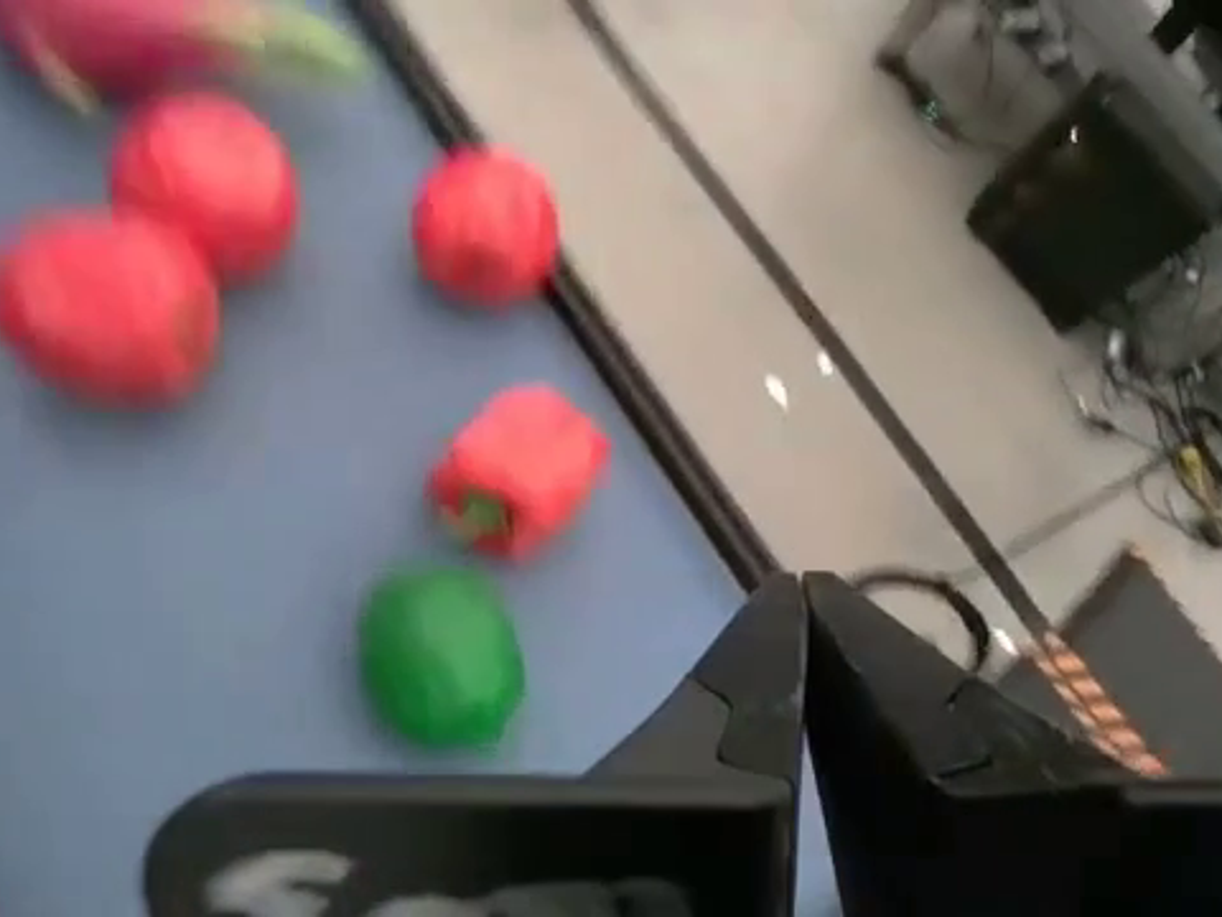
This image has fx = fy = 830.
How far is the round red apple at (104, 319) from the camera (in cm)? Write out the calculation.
True size ≈ 7.9 cm
Opposite edges: (104, 212), (104, 401)
Size in the image = 401 - 212 = 189 px
Depth = focal length * true size / size in the image = 830 * 7.9 / 189 = 34.7 cm
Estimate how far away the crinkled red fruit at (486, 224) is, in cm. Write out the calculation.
True size ≈ 8.4 cm
Opposite edges: (486, 149), (486, 304)
Size in the image = 304 - 149 = 155 px
Depth = focal length * true size / size in the image = 830 * 8.4 / 155 = 45.0 cm
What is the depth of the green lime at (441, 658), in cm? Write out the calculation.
True size ≈ 7.3 cm
Opposite edges: (441, 569), (441, 745)
Size in the image = 745 - 569 = 176 px
Depth = focal length * true size / size in the image = 830 * 7.3 / 176 = 34.4 cm
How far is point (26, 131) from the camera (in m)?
0.41
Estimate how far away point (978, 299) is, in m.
2.27
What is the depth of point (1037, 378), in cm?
223.0
